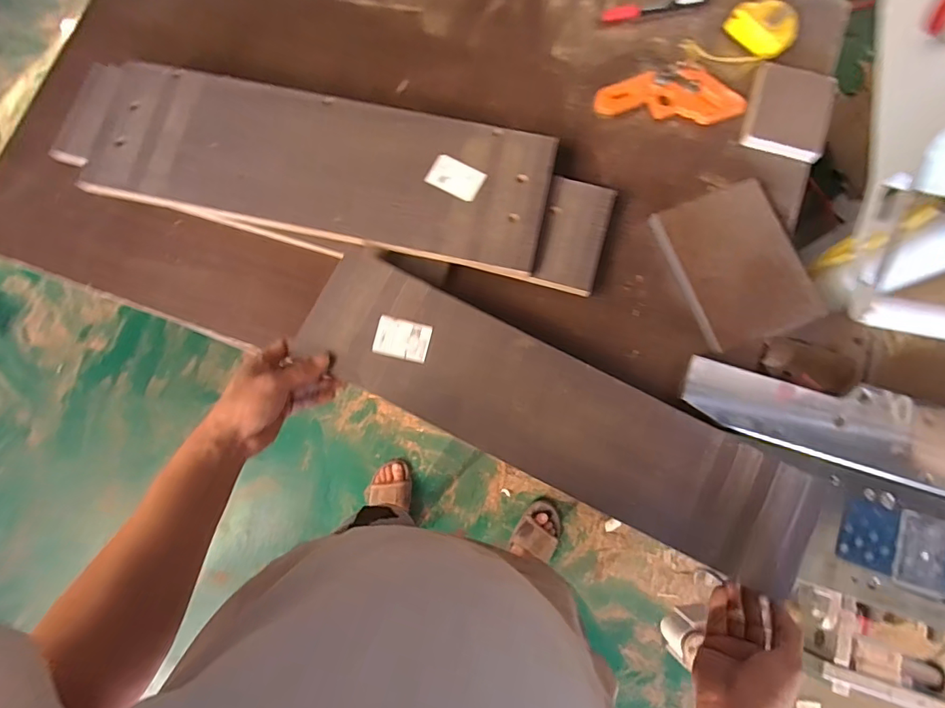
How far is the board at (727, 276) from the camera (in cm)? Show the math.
Edges: (703, 194), (773, 335)
True size ≈ 19.3 cm
Apparent size = √((773 - 703)² + (335 - 194)²) = 157 px
Focal length ≈ 500 px
Depth = focal length · true size / apparent size = 500 · 19.3 / 157 = 61.5 cm
